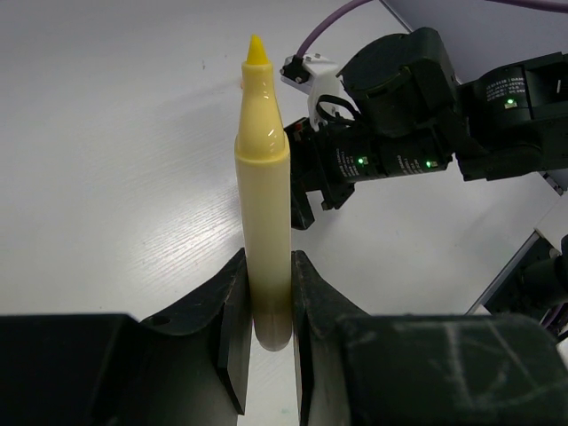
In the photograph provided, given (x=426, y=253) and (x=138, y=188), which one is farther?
(x=426, y=253)

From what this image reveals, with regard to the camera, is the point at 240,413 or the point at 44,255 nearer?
the point at 240,413

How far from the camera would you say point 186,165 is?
1.432 feet

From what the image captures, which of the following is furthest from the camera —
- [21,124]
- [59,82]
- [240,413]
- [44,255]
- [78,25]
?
[78,25]

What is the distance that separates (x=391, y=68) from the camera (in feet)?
0.79

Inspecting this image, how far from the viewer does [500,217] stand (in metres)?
0.57

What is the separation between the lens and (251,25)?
58.1 cm

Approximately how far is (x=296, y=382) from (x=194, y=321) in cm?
4.8

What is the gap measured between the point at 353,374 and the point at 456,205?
588 millimetres

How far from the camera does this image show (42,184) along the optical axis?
374 millimetres

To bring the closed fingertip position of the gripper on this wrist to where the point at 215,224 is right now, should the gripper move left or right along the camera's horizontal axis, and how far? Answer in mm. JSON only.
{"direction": "left", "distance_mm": 80}

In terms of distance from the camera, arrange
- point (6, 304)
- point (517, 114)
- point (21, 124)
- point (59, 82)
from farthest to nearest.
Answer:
point (59, 82) > point (21, 124) > point (6, 304) > point (517, 114)

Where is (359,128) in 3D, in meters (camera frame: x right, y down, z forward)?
(0.067, -0.082, 0.316)

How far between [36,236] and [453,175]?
1.939 feet

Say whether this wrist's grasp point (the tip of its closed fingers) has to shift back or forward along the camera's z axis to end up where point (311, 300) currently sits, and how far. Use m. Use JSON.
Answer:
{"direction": "back", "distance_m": 0.061}

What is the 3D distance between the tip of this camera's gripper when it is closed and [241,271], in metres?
0.04

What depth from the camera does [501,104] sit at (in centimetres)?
25.4

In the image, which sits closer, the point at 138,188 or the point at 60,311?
the point at 60,311

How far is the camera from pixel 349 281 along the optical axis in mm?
439

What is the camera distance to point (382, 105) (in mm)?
255

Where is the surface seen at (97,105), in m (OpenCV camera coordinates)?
(-0.238, -0.142, 0.433)

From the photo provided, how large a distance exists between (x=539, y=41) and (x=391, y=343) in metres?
0.80

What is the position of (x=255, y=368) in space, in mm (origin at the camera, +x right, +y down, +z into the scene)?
(-9, 43, 99)

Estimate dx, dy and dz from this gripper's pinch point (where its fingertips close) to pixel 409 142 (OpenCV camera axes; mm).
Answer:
(109, -79, 140)

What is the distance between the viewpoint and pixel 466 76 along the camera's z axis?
73.4 cm

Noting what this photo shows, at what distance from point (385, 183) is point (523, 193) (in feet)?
0.95

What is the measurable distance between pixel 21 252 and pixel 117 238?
0.287 ft
